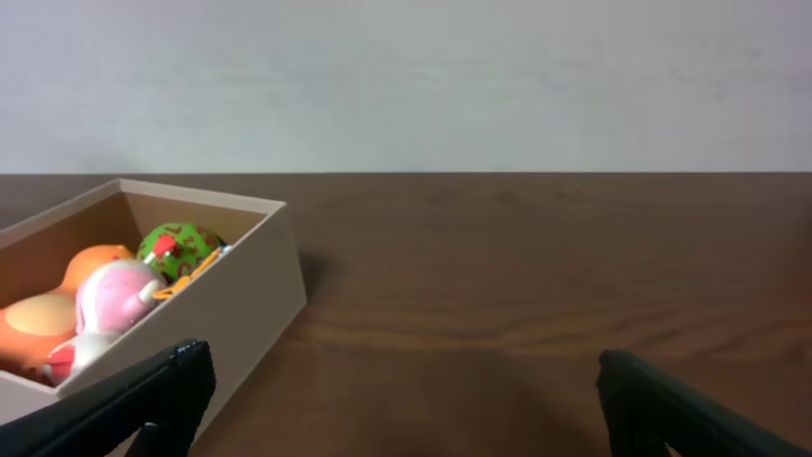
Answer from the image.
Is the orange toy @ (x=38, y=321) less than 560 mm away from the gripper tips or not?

yep

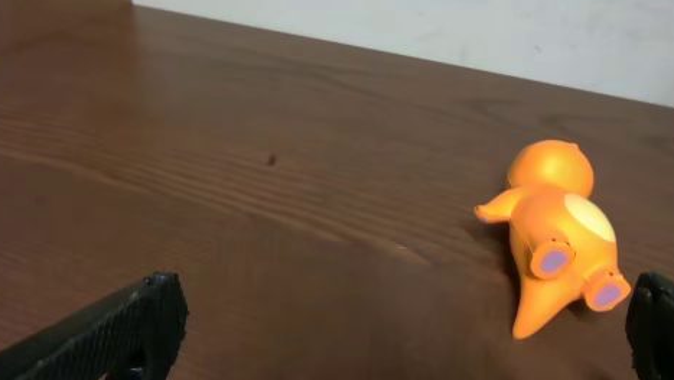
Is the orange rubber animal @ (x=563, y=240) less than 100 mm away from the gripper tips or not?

nope

